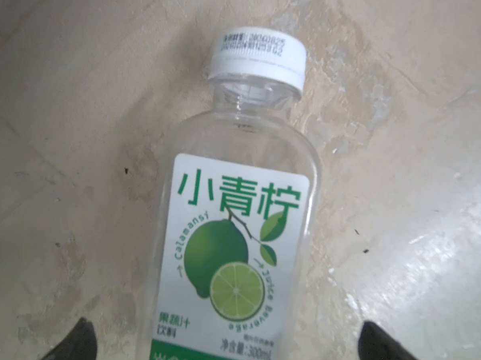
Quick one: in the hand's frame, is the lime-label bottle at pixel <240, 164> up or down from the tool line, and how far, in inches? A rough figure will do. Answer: 2 up
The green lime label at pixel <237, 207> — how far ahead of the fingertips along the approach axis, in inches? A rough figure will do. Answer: 1
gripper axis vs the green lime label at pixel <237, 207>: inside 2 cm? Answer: No.
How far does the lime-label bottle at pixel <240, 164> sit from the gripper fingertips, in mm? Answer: 57
